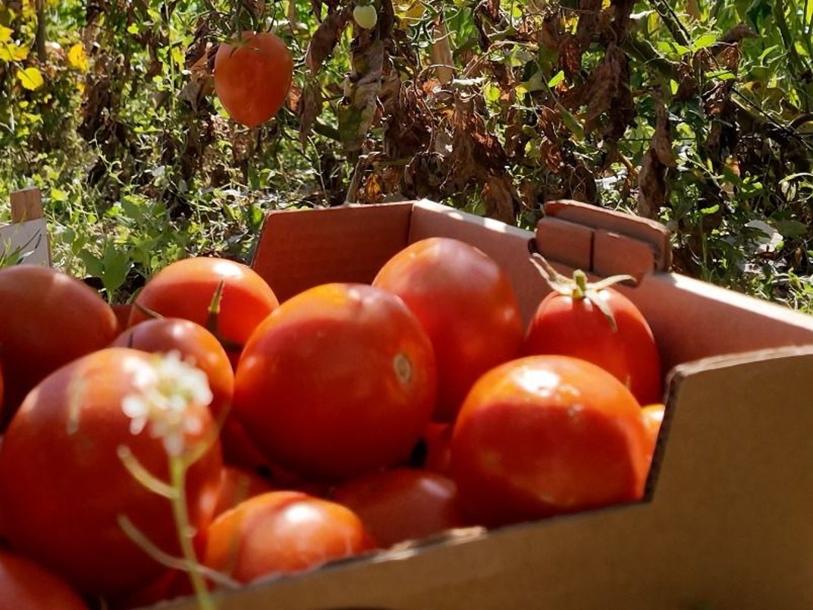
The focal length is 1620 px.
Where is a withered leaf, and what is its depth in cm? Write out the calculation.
Location: (325, 40)
Edge pixels: (308, 69), (341, 11)
Span in the image = sqrt((341 - 308)^2 + (69 - 11)^2) = 67 px
Actual span ≈ 4.9 cm
Depth = focal length * actual span / span in the image = 1620 * 4.9 / 67 = 118.5 cm
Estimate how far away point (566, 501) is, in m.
0.565
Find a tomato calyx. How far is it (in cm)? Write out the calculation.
Location: (580, 286)
Edge pixels: (529, 259), (613, 311)
Span in the image = sqrt((613 - 529)^2 + (311 - 259)^2) = 99 px
Actual span ≈ 4.3 cm
Depth = focal length * actual span / span in the image = 1620 * 4.3 / 99 = 70.4 cm
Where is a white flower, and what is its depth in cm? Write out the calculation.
Location: (171, 402)
Edge pixels: (157, 438), (186, 363)
Span in the image = sqrt((186 - 157)^2 + (438 - 363)^2) = 80 px
Actual span ≈ 2.1 cm
Depth = focal length * actual span / span in the image = 1620 * 2.1 / 80 = 42.5 cm
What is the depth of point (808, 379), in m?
0.575
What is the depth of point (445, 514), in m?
0.604
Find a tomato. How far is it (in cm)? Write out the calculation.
Location: (92, 473)
Edge pixels: (80, 590), (108, 350)
Span in the image = sqrt((108 - 80)^2 + (590 - 350)^2) = 242 px
Actual span ≈ 8.2 cm
Depth = focal length * actual span / span in the image = 1620 * 8.2 / 242 = 54.9 cm
